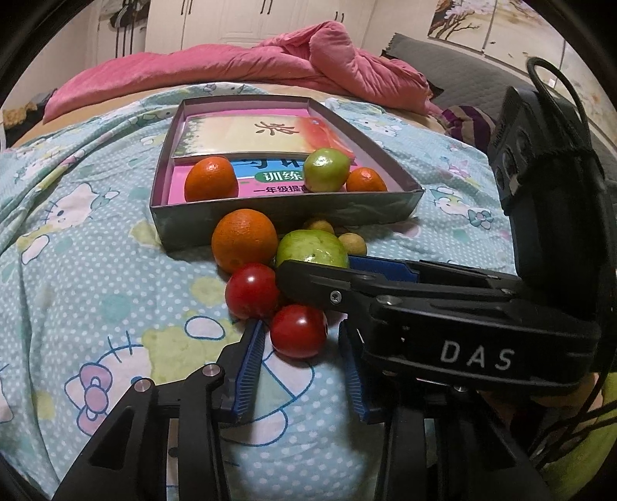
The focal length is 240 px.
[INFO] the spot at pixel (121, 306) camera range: 103mm
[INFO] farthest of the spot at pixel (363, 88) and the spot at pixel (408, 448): the spot at pixel (363, 88)
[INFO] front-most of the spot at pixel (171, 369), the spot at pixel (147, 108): the spot at pixel (171, 369)
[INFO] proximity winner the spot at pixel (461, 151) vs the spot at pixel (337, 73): the spot at pixel (461, 151)
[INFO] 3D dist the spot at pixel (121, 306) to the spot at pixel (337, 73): 809mm
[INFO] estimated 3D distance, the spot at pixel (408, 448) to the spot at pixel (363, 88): 836mm
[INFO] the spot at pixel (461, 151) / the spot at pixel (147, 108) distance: 700mm
